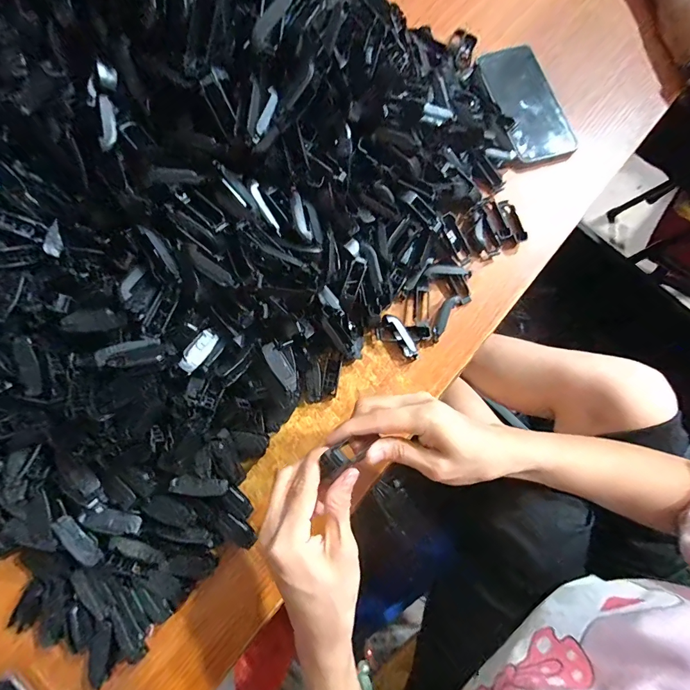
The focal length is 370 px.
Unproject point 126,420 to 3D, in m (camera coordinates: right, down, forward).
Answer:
(-0.182, 0.063, 0.306)

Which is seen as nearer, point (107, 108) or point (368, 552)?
point (107, 108)

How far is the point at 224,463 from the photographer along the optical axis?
0.33 m

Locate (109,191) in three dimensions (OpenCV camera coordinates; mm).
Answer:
(-208, -136, 326)

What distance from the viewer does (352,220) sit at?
367 mm

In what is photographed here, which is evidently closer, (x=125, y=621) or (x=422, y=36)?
(x=125, y=621)

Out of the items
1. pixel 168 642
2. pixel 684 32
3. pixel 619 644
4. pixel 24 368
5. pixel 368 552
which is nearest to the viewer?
pixel 619 644

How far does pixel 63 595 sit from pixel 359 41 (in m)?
0.56

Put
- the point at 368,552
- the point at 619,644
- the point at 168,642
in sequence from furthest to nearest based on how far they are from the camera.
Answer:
the point at 368,552
the point at 168,642
the point at 619,644

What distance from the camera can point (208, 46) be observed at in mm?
282

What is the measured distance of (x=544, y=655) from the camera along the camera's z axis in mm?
235

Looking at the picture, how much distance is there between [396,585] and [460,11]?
904 mm

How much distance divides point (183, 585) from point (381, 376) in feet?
0.86

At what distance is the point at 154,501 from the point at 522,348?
0.44 m

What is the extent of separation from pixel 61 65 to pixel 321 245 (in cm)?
26.3

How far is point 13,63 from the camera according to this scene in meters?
0.32

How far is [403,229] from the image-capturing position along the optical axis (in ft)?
1.23

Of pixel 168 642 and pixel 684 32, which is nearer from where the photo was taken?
pixel 168 642

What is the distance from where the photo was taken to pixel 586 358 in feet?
1.39

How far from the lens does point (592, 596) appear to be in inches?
10.46

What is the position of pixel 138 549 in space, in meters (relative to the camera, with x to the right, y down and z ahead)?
(-0.177, 0.176, 0.317)

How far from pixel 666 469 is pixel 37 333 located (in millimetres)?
538

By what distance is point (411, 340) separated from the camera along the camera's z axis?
1.250 ft
